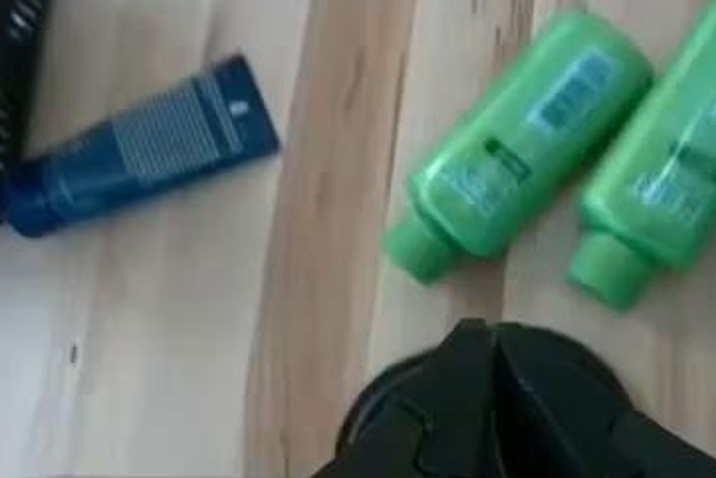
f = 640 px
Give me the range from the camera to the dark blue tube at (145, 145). Approximately 9.4 in.
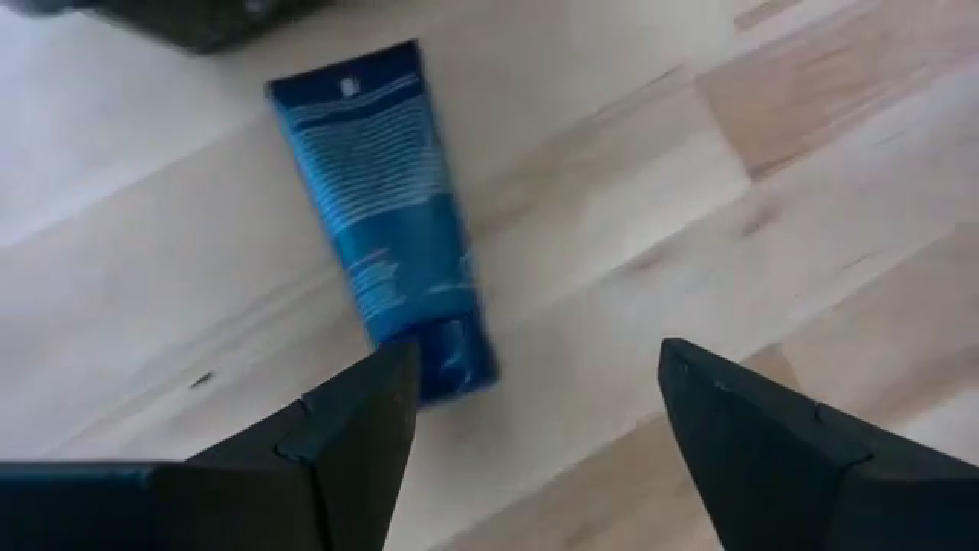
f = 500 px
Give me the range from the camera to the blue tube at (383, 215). Approximately 5.1 in.
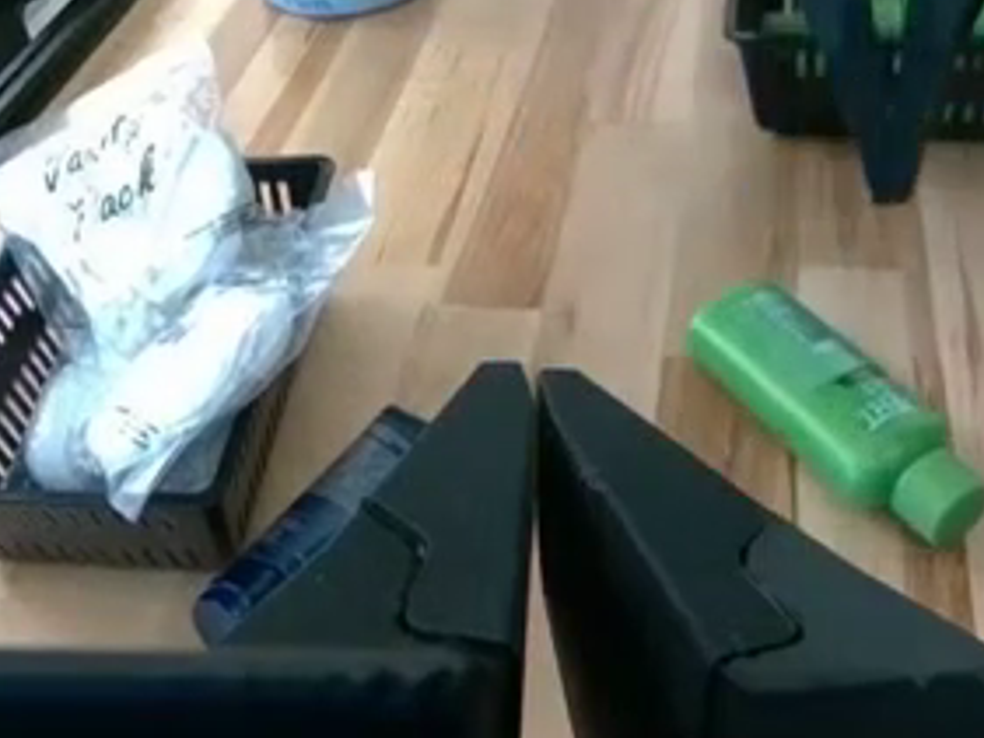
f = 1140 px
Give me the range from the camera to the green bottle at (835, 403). Approximately 13.0 in.
